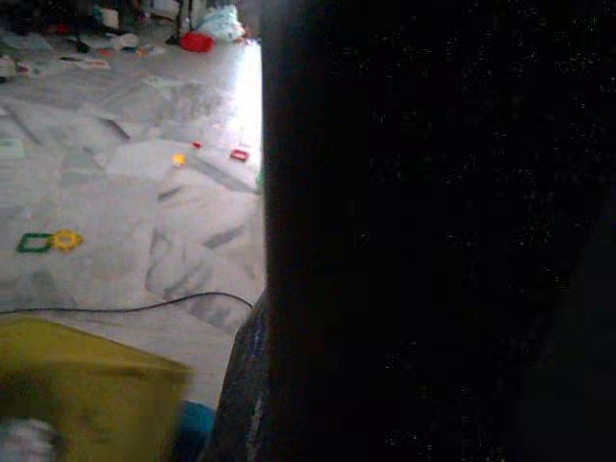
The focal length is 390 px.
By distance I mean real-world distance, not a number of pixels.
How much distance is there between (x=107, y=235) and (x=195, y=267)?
0.899 ft

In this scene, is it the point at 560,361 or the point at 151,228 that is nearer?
the point at 560,361

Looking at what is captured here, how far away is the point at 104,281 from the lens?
99.9cm

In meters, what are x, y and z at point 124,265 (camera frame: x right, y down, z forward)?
(-0.482, 0.098, 1.049)

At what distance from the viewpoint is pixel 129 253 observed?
1.084 metres

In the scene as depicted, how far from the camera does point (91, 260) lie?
104.2 centimetres

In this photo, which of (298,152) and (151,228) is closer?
(298,152)

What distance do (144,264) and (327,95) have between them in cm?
111.3

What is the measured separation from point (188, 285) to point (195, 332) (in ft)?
0.486

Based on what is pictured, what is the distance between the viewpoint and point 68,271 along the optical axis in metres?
0.999

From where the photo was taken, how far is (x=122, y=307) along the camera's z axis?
950mm

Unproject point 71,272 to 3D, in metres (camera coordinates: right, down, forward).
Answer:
(-0.594, 0.113, 1.001)

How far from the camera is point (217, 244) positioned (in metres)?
1.172

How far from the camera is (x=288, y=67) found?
0.048m

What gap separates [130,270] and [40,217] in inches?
13.27

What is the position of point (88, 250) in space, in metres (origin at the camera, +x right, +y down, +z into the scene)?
(-0.587, 0.060, 1.062)

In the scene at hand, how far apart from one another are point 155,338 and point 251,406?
0.936 meters

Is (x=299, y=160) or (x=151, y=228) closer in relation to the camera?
(x=299, y=160)

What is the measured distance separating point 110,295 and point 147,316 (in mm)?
113

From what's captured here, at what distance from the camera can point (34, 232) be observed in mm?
1075

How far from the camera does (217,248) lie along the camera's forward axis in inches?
45.74
